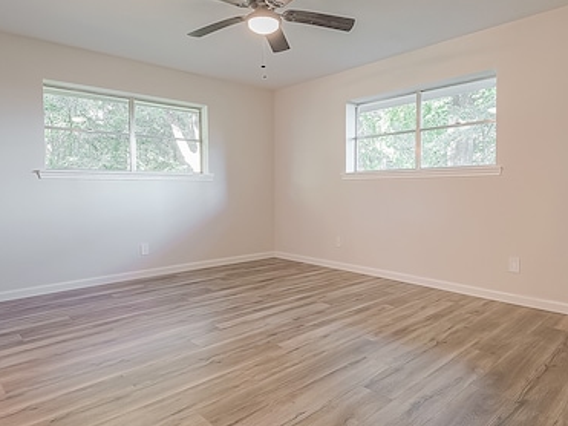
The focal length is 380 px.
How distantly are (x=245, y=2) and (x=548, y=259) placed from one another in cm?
315

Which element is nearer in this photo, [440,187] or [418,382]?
[418,382]

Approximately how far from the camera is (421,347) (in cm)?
246

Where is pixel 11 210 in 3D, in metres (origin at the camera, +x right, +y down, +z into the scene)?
(-2.57, -0.03, 3.75)

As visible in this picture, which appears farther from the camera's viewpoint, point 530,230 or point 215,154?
point 215,154

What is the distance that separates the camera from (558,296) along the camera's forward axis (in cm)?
304

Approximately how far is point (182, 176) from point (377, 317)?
3037 millimetres

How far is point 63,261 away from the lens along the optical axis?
4.07m

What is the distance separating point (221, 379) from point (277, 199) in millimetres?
3849

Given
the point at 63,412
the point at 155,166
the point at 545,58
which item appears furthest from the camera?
the point at 155,166

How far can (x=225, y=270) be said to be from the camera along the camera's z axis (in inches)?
195

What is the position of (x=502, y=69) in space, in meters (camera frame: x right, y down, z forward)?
(1.98, -1.29, 3.28)

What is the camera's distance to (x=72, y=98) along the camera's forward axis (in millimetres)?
4185

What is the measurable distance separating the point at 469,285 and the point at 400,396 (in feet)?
6.90

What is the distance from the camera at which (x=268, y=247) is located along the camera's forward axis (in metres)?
5.86

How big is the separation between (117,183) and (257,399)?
10.7 feet

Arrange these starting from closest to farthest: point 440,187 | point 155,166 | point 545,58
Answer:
point 545,58
point 440,187
point 155,166

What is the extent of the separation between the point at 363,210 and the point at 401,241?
0.63 metres

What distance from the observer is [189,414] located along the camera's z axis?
1812 millimetres

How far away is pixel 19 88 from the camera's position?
3.75 meters

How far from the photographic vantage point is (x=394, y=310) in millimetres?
3202

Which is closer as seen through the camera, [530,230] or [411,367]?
[411,367]

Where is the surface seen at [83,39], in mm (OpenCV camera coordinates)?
(-1935, -1697, 3755)
